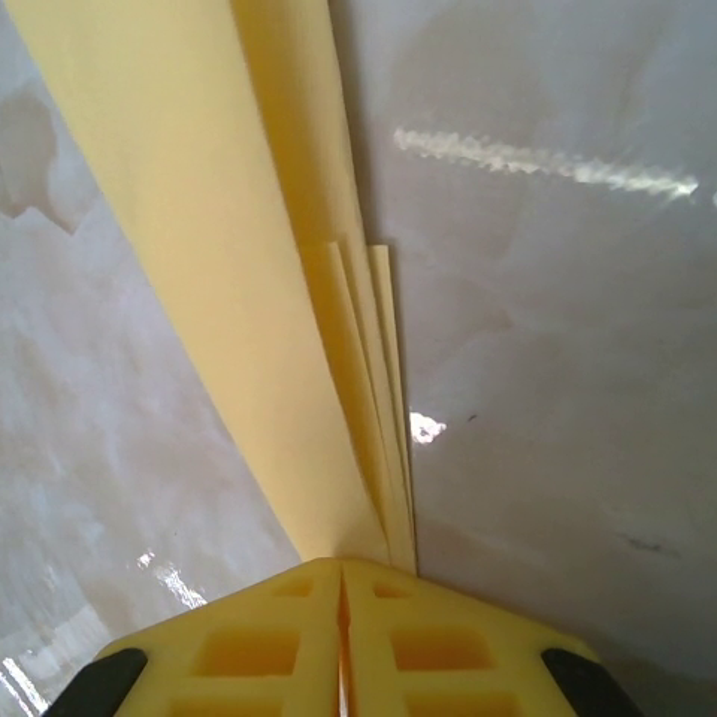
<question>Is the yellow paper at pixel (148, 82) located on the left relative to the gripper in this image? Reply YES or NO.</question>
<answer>YES</answer>
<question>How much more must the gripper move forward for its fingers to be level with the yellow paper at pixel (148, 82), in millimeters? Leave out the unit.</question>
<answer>27</answer>
